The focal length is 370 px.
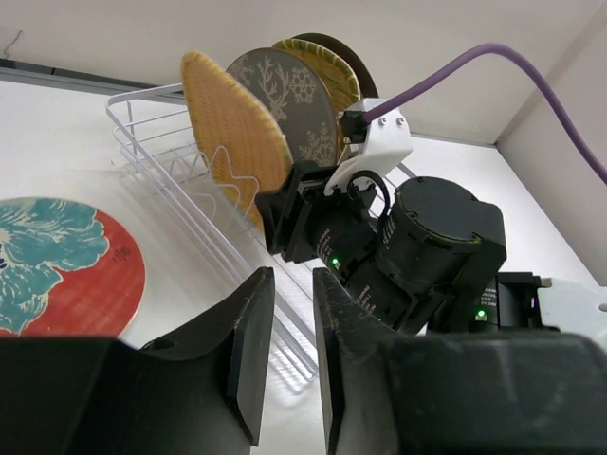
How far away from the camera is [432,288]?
0.798 ft

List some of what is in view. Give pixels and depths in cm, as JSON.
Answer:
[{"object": "dark-rimmed plate", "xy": [350, 56], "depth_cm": 44.5}, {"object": "red-teal plate", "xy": [57, 266], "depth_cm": 38.9}, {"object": "yellow woven square plate", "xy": [327, 71], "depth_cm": 44.5}, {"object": "dark deer-pattern plate", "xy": [285, 105], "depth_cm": 44.4}, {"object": "yellow woven fan-shaped plate", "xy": [232, 133], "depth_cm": 40.3}]

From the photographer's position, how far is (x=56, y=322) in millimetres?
357

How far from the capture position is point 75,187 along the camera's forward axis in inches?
18.34

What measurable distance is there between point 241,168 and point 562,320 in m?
0.34

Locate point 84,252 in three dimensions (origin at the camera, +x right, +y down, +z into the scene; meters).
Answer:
(-0.244, 0.022, 0.406)

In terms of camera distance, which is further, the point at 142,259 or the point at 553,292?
the point at 142,259

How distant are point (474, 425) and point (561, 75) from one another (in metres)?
1.08

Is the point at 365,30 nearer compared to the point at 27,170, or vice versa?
the point at 27,170

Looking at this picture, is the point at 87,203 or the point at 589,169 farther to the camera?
the point at 589,169

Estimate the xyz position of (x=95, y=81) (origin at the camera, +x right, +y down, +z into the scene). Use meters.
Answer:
(-0.346, -0.247, 0.601)

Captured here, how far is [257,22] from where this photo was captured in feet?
1.98

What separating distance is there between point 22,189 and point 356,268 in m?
0.42

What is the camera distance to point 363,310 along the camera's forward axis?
0.320 ft

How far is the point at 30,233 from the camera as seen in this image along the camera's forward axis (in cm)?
39.7

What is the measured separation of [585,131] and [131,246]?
0.93 meters

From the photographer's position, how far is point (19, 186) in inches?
17.32

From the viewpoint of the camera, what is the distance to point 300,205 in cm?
30.7
